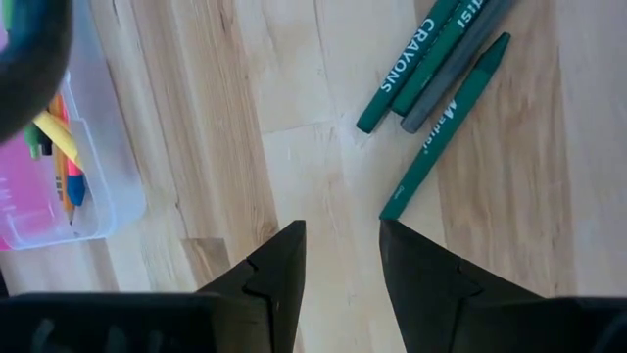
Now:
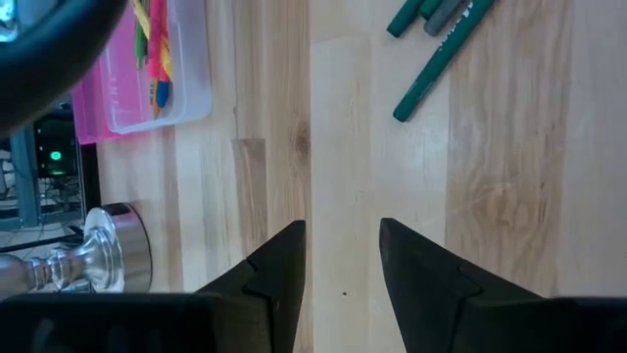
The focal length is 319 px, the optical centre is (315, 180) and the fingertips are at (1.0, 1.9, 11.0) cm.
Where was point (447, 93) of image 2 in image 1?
[436, 191]
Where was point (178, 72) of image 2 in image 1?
[94, 169]
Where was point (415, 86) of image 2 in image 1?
[402, 191]
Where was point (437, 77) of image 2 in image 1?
[423, 179]
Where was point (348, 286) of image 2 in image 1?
out of view
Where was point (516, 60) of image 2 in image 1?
[509, 157]
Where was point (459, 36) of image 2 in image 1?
[445, 137]
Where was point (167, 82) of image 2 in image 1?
[79, 176]
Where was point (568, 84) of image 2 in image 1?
[568, 184]
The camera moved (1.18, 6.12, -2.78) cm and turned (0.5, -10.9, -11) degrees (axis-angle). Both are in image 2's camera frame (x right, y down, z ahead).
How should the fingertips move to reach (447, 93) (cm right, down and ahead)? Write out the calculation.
Same point in image 1: (436, 191)
Lens distortion: small
Without the rotation = (436, 191) rotated by (-0.5, 10.9, 11) degrees = (506, 226)
Shift in y = 226 − 93 = 133 px
Pixels from centre = 226 − 180 = 46 px
Depth = (focal length × move down − pixels from centre × move ahead) / shift = (319 × 6.12 − 46 × (-2.78)) / 133 = (1952.28 − (-127.88)) / 133 = 2080.16 / 133 = 15.6 cm
Right of the camera = (x − centre x) × depth / focal length = (447 − 315) × 15.6 / 319 = 6.5 cm
Down from the camera = (y − centre y) × depth / focal length = (93 − 180) × 15.6 / 319 = -4.3 cm
From the fingertips = (right, down, depth) − fingertips = (6.5, -4.3, 15.6) − (1.0, 1.9, 11.0) = (5.5, -6.2, 4.6) cm
Would closing now pinch that exact spot? no
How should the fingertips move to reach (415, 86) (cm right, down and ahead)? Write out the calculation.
Same point in image 1: (402, 191)
Lens distortion: small
Without the rotation = (402, 191) rotated by (-0.5, 10.9, 11) degrees = (467, 218)
Shift in y = 218 − 86 = 132 px
Pixels from centre = 218 − 180 = 38 px
Depth = (focal length × move down − pixels from centre × move ahead) / shift = (319 × 6.12 − 38 × (-2.78)) / 132 = (1952.28 − (-105.64)) / 132 = 2057.92 / 132 = 15.6 cm
Right of the camera = (x − centre x) × depth / focal length = (415 − 315) × 15.6 / 319 = 4.9 cm
Down from the camera = (y − centre y) × depth / focal length = (86 − 180) × 15.6 / 319 = -4.6 cm
From the fingertips = (right, down, depth) − fingertips = (4.9, -4.6, 15.6) − (1.0, 1.9, 11.0) = (3.9, -6.5, 4.6) cm
Would closing now pinch that exact spot? no
